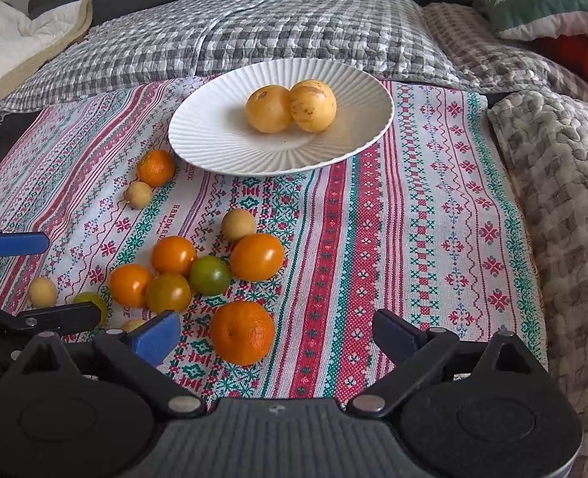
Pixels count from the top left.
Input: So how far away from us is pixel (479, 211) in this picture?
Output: I'd say 8.4 inches.
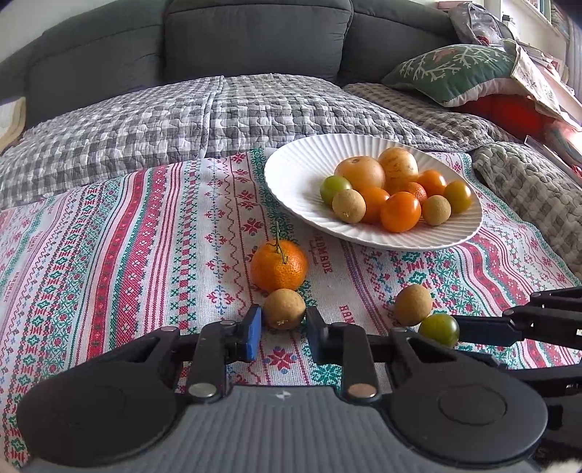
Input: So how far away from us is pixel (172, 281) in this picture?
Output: I'd say 7.2 inches.
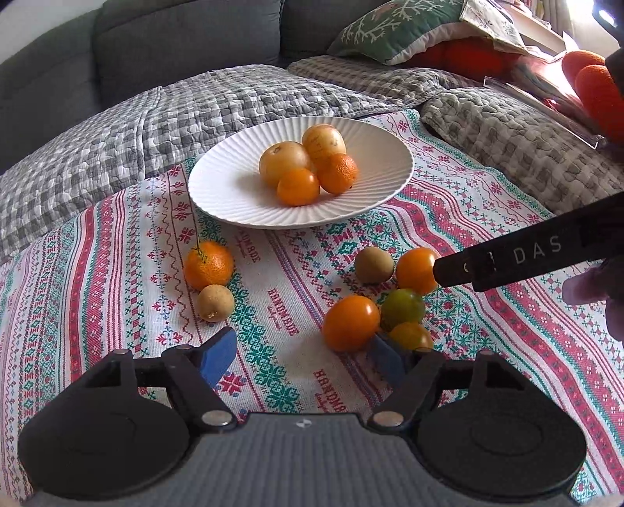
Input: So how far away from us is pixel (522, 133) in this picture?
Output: I'd say 10.4 inches.
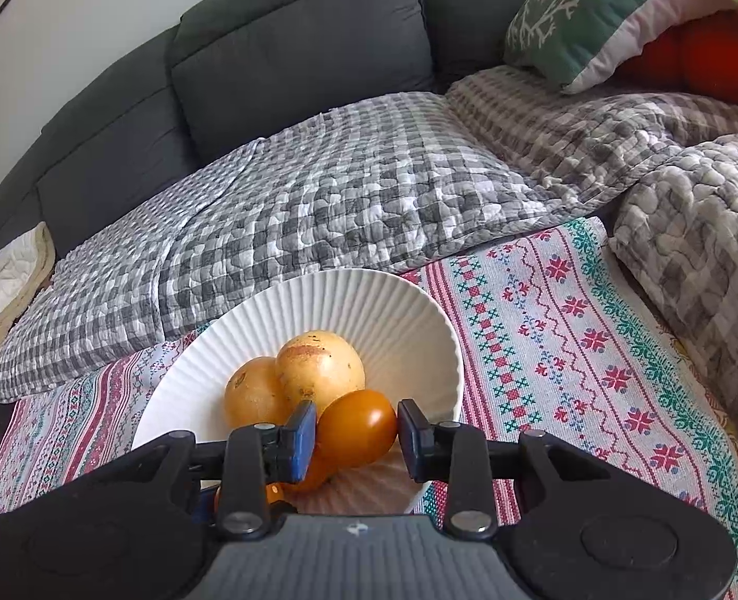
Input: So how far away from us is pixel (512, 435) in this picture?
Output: I'd say 6.8 inches.
